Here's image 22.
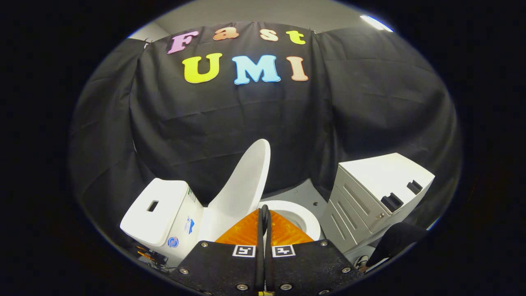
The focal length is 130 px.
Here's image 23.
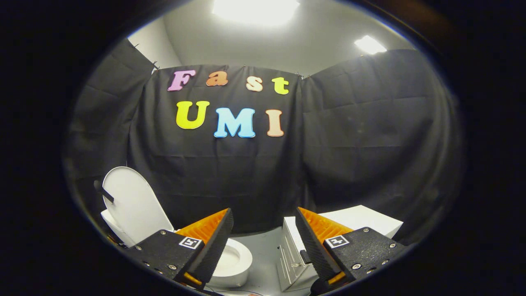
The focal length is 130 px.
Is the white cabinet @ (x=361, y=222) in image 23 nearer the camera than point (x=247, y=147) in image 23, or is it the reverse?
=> white cabinet @ (x=361, y=222) in image 23
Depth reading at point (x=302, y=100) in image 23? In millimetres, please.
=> 1351
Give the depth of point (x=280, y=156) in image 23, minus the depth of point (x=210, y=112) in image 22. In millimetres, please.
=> 368
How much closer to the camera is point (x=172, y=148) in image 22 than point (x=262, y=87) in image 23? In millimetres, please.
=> 408
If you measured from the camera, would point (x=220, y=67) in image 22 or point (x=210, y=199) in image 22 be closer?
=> point (x=220, y=67) in image 22
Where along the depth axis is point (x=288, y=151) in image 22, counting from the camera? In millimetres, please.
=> 1202
